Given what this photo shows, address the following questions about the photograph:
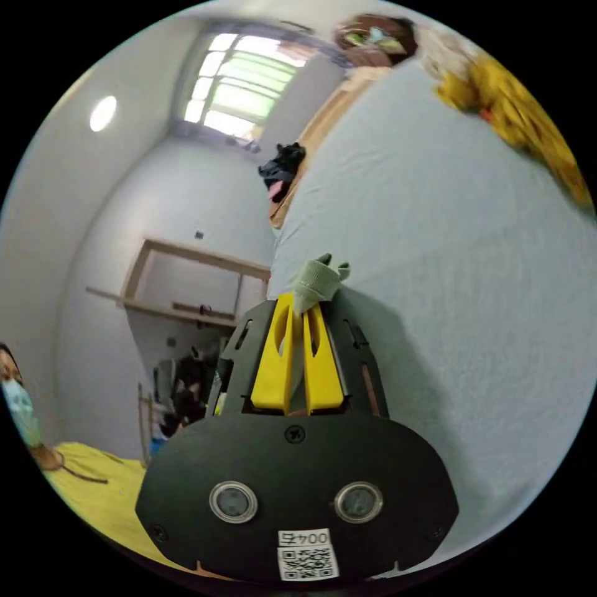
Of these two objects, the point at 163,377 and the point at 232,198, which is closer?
the point at 163,377

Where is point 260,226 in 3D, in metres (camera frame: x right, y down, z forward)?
(-0.680, -1.381, 2.836)

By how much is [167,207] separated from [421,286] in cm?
332.4

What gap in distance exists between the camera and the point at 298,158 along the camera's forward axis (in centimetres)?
172.6

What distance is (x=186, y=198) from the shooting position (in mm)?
2230

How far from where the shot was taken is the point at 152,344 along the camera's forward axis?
5.864ft

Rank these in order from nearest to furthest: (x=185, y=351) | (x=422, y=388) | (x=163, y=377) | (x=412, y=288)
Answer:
(x=422, y=388), (x=412, y=288), (x=163, y=377), (x=185, y=351)

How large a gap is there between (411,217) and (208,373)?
6.540ft

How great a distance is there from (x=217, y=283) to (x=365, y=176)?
309.5 cm

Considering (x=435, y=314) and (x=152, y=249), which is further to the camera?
(x=152, y=249)

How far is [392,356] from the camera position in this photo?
210 mm

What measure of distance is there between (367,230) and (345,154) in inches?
13.48

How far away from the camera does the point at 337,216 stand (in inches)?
15.40

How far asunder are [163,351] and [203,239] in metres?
1.744

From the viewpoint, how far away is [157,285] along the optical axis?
7.696 ft

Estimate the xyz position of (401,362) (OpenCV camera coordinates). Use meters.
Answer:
(0.133, 0.075, 0.195)

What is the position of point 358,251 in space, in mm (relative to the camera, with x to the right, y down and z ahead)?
(112, -100, 307)

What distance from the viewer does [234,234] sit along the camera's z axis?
2.602m

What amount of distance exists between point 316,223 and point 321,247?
0.109 m

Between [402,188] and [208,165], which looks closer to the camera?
[402,188]

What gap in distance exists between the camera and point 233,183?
269.3cm

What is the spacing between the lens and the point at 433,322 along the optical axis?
168 mm

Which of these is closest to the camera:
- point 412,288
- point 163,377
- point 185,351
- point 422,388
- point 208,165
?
point 422,388
